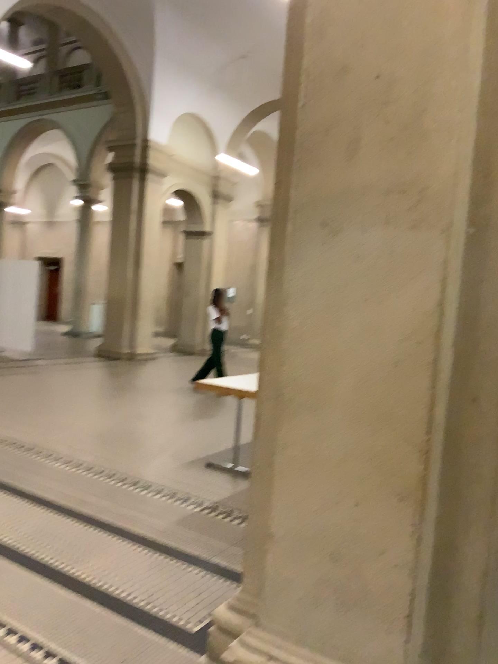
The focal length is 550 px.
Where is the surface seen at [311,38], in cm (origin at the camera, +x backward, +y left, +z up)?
(-193, -21, 101)

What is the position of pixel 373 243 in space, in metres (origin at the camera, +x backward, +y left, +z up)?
(-1.80, -0.40, 0.28)

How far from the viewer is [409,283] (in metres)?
1.74

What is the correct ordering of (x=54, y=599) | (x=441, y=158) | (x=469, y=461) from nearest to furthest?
(x=441, y=158) < (x=469, y=461) < (x=54, y=599)

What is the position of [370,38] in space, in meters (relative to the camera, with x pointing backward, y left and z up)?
(-1.79, -0.39, 0.94)

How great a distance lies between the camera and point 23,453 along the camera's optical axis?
4.69 metres

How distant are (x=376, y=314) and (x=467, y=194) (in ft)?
1.58

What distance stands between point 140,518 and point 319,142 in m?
2.71

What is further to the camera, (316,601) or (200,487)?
(200,487)

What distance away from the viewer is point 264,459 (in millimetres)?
2078

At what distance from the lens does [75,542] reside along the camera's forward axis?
3.19 m

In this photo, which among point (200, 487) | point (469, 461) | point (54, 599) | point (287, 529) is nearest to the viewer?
point (469, 461)

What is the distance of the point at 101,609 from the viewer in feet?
8.30

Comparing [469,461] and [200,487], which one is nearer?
[469,461]

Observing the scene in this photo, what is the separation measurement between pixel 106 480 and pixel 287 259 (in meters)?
2.98

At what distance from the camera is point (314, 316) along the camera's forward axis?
6.26 ft

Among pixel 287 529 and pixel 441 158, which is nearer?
pixel 441 158

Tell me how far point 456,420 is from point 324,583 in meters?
0.71

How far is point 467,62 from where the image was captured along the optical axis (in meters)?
1.66

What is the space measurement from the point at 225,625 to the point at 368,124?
1.95 m

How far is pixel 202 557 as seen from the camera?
3.11 metres

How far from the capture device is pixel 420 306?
1721mm

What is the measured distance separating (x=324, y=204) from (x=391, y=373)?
611mm
